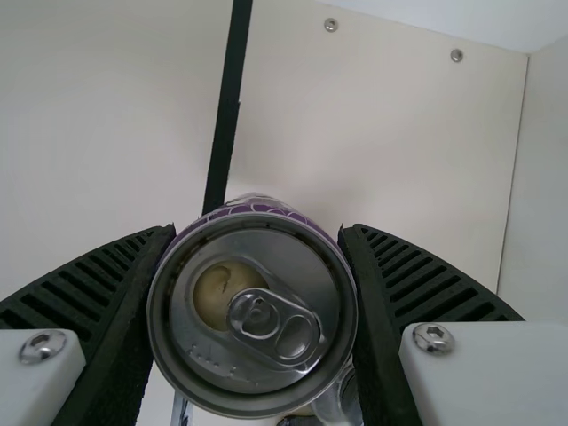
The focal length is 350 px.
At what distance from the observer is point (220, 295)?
0.092 metres

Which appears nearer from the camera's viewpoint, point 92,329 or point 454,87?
point 92,329

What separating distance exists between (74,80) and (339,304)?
1.076 feet

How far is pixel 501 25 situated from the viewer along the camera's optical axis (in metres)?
0.338

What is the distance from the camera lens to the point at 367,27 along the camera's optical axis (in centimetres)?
35.0

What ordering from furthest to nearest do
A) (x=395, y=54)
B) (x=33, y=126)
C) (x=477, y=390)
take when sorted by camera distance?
(x=395, y=54) → (x=33, y=126) → (x=477, y=390)

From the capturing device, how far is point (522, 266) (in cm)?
35.0

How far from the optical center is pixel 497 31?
1.140ft

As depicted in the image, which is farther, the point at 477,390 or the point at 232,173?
the point at 232,173

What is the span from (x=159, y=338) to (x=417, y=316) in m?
0.063

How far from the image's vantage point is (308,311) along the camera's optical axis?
9.0 centimetres

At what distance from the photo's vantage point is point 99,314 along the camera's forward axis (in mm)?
77

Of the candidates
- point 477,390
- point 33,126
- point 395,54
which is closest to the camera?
point 477,390

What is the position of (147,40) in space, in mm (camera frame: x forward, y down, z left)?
(318, -158, 126)

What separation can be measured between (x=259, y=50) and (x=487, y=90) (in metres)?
0.246

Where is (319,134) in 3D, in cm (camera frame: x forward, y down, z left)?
(34.2, -7.6, -3.4)

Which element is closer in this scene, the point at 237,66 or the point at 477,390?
the point at 477,390

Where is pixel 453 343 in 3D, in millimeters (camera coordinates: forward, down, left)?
(62, 24, -30)

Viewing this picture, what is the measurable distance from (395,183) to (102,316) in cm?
32.1

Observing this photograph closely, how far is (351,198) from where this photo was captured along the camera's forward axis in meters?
0.347

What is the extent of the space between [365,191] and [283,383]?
278 millimetres

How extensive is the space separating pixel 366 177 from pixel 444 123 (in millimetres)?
103

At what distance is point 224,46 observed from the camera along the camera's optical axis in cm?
32.8
